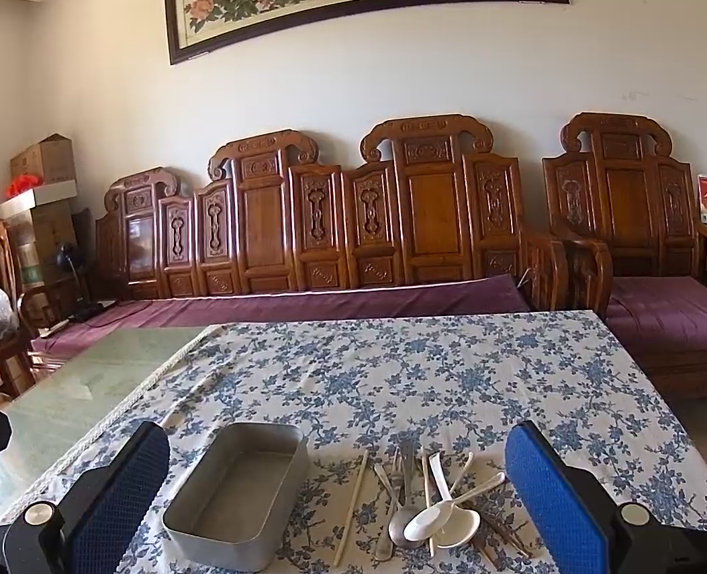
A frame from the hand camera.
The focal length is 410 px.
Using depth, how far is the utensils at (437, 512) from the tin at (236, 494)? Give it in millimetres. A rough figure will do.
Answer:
257
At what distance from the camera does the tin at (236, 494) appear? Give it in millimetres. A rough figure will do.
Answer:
467
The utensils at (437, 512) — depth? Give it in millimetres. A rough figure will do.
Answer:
376
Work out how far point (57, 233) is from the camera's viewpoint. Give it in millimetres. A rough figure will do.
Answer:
1789
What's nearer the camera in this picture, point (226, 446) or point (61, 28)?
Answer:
point (226, 446)
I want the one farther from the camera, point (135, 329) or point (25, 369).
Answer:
point (25, 369)
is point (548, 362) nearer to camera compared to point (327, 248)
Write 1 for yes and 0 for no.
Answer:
1
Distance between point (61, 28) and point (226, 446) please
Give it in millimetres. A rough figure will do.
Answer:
2754
